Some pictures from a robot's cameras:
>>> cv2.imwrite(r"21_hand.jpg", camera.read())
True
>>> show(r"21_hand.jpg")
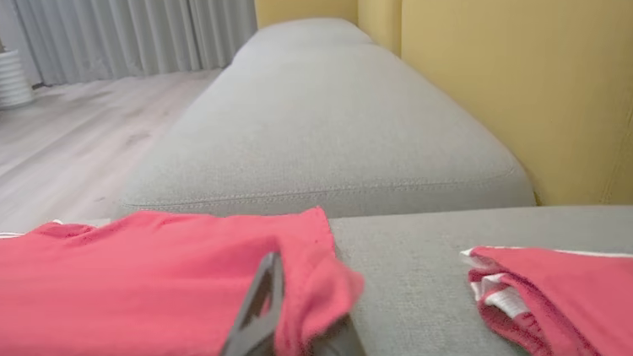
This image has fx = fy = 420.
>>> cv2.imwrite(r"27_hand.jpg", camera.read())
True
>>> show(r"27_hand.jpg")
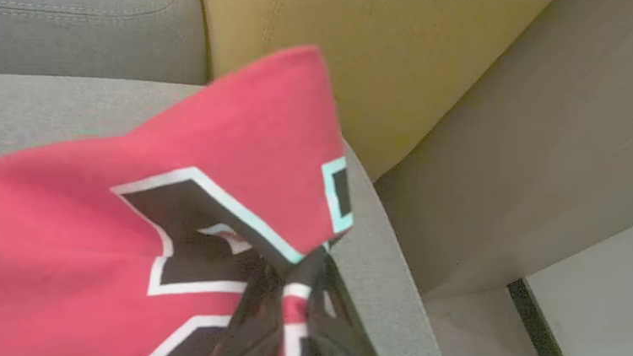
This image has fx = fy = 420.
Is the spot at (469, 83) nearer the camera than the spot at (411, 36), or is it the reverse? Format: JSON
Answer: {"answer": "spot at (411, 36)"}
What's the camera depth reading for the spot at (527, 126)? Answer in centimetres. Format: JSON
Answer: {"answer_cm": 50.3}
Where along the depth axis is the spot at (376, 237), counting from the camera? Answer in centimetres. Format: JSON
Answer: {"answer_cm": 32.9}
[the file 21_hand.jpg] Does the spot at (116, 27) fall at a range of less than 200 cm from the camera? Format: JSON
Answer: {"answer": false}
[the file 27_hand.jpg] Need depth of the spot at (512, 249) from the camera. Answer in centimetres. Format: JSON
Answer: {"answer_cm": 58.0}
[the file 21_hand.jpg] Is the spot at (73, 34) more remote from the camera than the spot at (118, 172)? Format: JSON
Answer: {"answer": true}
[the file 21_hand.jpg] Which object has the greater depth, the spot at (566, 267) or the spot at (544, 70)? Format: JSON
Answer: {"answer": "spot at (544, 70)"}
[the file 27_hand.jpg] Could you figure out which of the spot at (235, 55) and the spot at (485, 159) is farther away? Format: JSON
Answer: {"answer": "spot at (485, 159)"}
